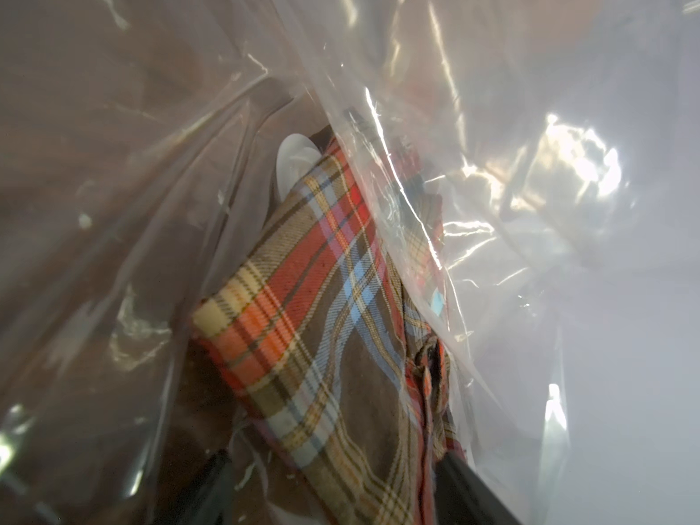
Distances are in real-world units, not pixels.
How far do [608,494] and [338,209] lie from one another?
666 mm

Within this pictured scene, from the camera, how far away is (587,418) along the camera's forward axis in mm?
500

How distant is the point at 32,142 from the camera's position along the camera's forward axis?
0.192ft

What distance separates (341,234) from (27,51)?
9.6 cm

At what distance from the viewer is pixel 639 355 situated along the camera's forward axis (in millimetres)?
474

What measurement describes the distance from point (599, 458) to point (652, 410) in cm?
10.5

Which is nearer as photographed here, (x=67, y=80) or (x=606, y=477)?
(x=67, y=80)

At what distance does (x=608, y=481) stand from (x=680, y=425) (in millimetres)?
130

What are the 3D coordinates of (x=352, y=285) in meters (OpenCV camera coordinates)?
(0.001, 0.009, 0.126)

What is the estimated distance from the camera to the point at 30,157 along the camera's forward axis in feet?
0.191

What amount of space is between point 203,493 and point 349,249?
0.297ft

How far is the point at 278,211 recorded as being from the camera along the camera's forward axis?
0.327 ft

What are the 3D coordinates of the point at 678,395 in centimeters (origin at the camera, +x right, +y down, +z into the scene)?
(47.7, 18.2, 46.0)

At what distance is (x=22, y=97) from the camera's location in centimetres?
5.8

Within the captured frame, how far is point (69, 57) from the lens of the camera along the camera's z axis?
0.066 metres

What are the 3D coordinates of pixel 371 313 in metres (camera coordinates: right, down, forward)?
(0.009, 0.022, 0.137)

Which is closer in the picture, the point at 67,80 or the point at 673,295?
the point at 67,80

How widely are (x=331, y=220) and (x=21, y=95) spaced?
0.088m

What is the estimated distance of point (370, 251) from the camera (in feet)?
0.484

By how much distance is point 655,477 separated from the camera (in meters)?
0.472
